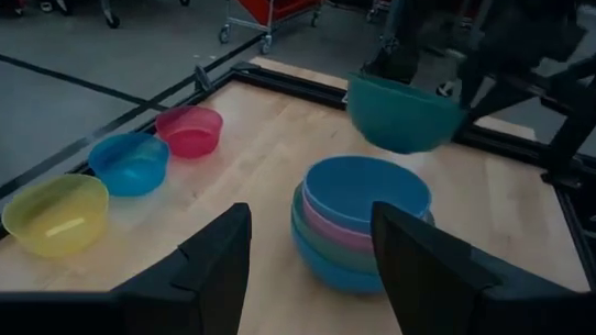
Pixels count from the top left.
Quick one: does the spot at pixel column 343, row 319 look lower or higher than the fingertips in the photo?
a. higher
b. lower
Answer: b.
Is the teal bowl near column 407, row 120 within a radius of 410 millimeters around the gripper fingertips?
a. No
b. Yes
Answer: b.
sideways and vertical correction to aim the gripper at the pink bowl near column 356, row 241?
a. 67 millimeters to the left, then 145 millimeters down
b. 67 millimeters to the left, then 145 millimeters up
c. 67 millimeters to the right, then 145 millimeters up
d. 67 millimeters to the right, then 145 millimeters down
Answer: d.
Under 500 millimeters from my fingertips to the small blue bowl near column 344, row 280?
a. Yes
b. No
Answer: a.
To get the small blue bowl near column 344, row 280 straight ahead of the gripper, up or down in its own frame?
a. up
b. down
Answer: b.
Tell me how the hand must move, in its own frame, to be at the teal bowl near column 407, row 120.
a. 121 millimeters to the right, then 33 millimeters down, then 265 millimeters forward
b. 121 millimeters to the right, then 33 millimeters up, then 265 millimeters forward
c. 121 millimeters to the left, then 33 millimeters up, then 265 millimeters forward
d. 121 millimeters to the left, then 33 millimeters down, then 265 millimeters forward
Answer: a.
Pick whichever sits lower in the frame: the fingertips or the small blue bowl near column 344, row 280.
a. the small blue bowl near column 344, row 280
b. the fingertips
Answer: a.
